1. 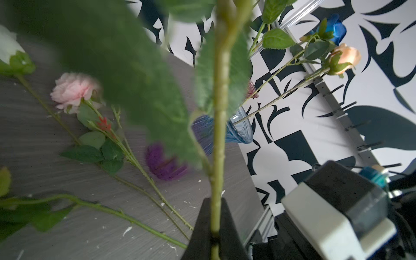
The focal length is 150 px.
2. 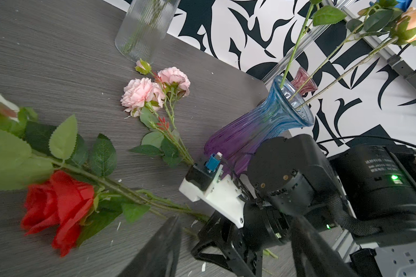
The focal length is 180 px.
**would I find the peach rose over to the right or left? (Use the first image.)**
left

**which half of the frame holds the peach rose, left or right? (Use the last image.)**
left

